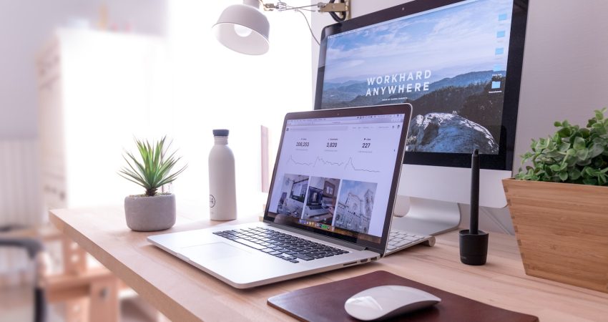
Question: Compute the depth of the concrete planter pot near <150, 212> in camera coordinates. (Unit: centimeters)
Answer: 111.1 cm

Question: which is nearer, the imac stand near <425, 215> or the laptop keyboard near <280, 245>
Answer: the laptop keyboard

Question: What's the extra depth of pixel <12, 41> beyond the macbook pro laptop near <315, 202> in centimeters?
Answer: 59.6 cm

Question: Depth estimate for the white water bottle near <222, 179>, please. (Unit: centimeters)
Answer: 119.5 cm

Question: How far away does pixel <503, 159> sit from the point where this was shot in centimeters?
Answer: 93.4 cm

Question: How far away does pixel <582, 54> sit from the point where this was shot in centimeters?
Answer: 102.9 cm

Question: Could you work out the distance between the laptop keyboard near <280, 245> and the imac stand near <425, 215> in centimeters?
Answer: 35.5 cm

